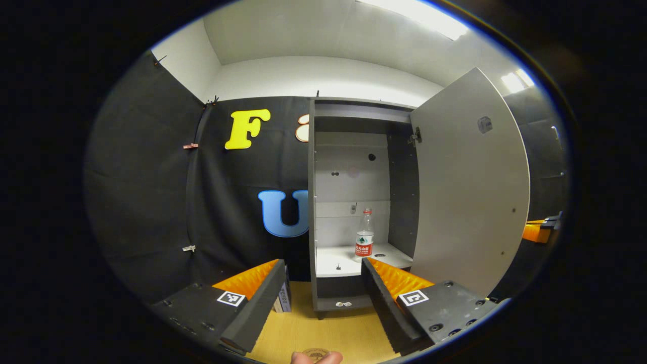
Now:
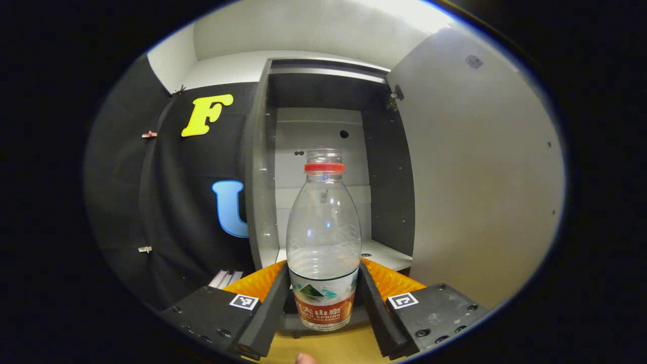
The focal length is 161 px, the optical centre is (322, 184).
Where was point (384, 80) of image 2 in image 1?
[408, 118]
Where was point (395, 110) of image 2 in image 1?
[413, 146]
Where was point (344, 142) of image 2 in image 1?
[372, 164]
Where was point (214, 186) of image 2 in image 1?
[259, 195]
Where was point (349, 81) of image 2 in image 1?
[379, 120]
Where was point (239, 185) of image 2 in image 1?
[282, 194]
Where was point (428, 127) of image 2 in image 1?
[434, 170]
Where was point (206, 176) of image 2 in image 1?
[251, 186]
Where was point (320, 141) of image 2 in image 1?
[351, 163]
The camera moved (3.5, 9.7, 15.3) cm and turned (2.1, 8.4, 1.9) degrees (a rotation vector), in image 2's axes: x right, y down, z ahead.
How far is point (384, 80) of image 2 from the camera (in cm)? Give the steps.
Same point in image 1: (408, 118)
Lens distortion: too large to triangulate
Estimated depth ≈ 36.5 cm
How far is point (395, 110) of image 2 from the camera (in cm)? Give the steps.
Same point in image 1: (413, 146)
Lens distortion: too large to triangulate
Estimated depth ≈ 37.6 cm
